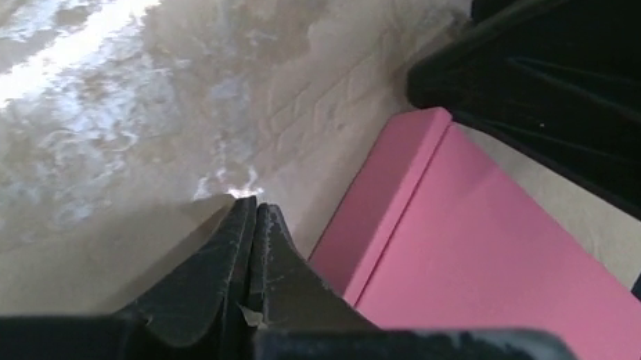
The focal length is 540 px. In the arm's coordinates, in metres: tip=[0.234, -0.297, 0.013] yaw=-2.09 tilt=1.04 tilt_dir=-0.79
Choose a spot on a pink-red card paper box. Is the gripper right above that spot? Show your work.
Pink-red card paper box: pixel (436, 241)
Going straight down, the gripper lands at: (249, 213)
Gap right in the picture ≈ 0.049 m
Gap up in the picture ≈ -0.008 m
Picture right, in the arm's axes = (cos(yaw), sin(yaw)) = (cos(-2.09), sin(-2.09)) = (-0.496, -0.868)
Picture up, in the arm's axes = (-sin(yaw), cos(yaw)) = (0.868, -0.496)
Move = gap right × picture right + gap up × picture up = 0.049 × (-0.496, -0.868) + (-0.008) × (0.868, -0.496) = (-0.031, -0.039) m
Target = tip + move = (0.234, -0.297) + (-0.031, -0.039) = (0.203, -0.336) m
Length of the move = √((-0.031)² + (-0.039)²) = 0.050 m
Lined up (within 0.02 m)? 0.050 ≥ 0.02, so no
